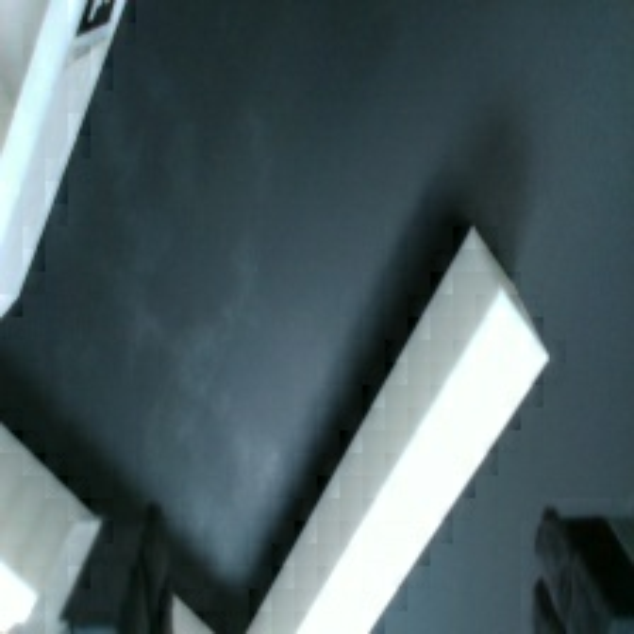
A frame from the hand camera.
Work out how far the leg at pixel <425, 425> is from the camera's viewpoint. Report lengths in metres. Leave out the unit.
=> 0.138
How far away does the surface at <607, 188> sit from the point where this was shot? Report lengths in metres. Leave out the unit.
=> 0.150
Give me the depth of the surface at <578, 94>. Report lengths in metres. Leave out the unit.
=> 0.143
